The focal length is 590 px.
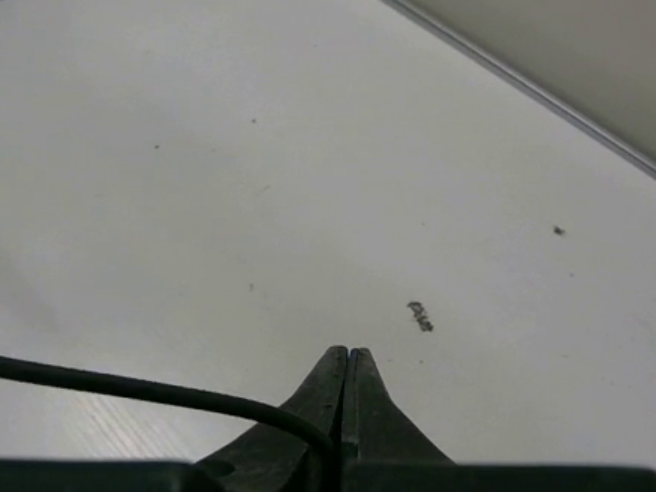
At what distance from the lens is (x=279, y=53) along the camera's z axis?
2.088ft

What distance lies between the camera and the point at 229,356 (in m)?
0.411

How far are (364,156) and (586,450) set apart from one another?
1.027 feet

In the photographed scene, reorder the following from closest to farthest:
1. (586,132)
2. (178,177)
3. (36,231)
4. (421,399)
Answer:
(421,399)
(36,231)
(178,177)
(586,132)

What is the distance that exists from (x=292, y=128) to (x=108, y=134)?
162 mm

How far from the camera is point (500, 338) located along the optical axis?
1.442 ft

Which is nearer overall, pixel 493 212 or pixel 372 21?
pixel 493 212

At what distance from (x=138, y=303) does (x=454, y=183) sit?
292 mm

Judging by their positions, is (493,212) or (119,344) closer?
(119,344)

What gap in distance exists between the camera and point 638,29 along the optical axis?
1.841 ft

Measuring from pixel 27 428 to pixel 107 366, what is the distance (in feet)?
0.191

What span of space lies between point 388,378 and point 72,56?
0.441 metres

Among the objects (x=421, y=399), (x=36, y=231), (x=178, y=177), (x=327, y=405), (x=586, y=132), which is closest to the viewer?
(x=327, y=405)

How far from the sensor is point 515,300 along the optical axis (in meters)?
0.463

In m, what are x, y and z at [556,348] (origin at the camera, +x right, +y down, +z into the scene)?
(0.176, 0.079, 0.438)

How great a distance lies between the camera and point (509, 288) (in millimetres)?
471

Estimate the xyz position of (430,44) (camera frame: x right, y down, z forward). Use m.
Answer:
(0.118, -0.230, 0.680)

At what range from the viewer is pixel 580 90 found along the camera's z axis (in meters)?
0.639

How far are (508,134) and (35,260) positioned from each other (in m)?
0.443

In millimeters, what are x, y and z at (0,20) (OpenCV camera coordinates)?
(-325, -223, 621)

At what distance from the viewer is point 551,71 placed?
2.144 feet

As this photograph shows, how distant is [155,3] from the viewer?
0.669 m

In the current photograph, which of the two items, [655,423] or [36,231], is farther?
[36,231]
